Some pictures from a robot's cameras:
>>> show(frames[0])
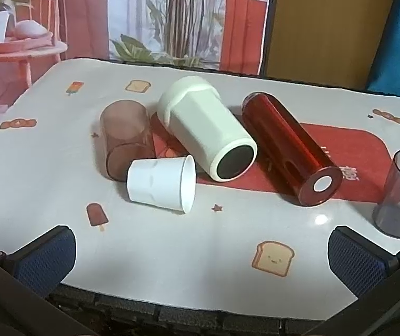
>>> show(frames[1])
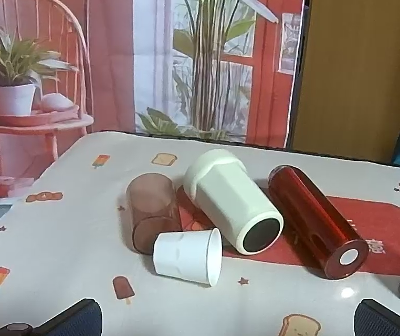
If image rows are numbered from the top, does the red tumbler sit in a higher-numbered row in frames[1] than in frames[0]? yes
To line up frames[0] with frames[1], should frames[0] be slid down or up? down
